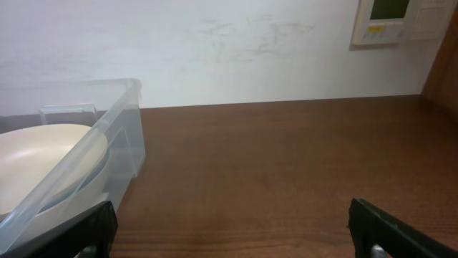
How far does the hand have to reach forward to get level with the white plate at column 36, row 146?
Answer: 9.7 inches
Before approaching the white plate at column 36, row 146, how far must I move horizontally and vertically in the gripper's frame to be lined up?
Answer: left: 12.0 inches and down: 4.2 inches
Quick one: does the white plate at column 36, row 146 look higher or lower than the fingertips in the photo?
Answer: higher
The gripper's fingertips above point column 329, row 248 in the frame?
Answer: yes
